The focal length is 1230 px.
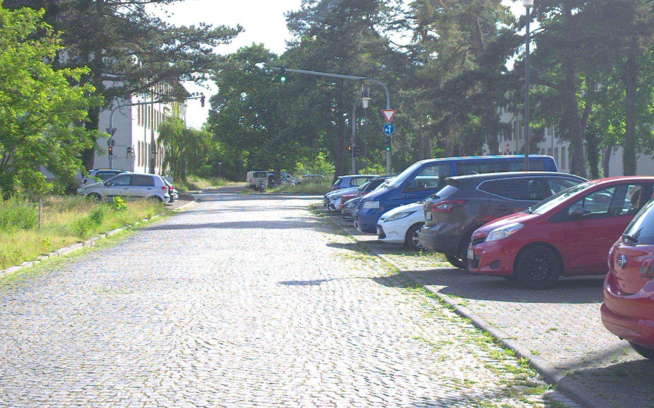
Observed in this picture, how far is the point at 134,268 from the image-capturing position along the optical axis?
1879 cm

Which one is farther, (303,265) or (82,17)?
(82,17)

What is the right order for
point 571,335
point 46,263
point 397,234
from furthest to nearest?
point 397,234
point 46,263
point 571,335

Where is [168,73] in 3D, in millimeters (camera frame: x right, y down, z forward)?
(-8831, -7247, 68422)

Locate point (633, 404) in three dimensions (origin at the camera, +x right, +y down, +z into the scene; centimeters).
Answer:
(205, 134, 822)

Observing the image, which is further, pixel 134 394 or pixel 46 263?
pixel 46 263

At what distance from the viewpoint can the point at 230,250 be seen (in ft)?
76.6

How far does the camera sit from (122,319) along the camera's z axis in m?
12.4

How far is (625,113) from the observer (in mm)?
64282

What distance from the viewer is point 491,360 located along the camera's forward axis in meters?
10.5

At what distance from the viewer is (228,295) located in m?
14.9

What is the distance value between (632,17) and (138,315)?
139 ft

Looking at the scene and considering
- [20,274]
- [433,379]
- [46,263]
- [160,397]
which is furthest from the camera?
[46,263]

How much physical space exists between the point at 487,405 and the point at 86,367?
10.2 ft

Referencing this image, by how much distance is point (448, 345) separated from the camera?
36.1ft

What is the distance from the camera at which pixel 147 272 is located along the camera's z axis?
710 inches

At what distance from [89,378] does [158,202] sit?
123ft

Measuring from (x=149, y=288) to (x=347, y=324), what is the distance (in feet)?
14.9

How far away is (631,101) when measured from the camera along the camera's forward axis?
65917mm

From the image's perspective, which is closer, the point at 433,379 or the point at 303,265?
the point at 433,379

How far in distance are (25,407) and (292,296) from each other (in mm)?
7189

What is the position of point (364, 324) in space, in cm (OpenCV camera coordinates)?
(37, 120, 1224)

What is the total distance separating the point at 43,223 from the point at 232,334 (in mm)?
16913
